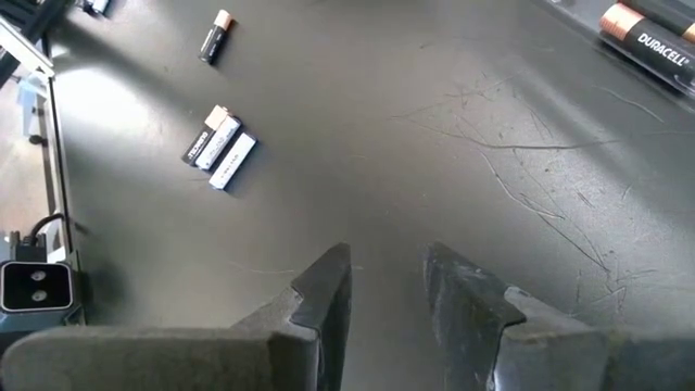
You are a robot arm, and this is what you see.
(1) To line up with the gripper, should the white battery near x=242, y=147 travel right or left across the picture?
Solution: right
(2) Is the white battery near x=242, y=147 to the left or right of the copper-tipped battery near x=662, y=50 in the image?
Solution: left
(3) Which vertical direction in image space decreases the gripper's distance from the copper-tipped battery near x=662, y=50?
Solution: up
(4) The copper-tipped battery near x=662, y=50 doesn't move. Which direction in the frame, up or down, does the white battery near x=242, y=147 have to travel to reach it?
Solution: up
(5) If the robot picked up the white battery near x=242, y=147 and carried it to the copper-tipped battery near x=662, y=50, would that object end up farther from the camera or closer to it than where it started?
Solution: closer
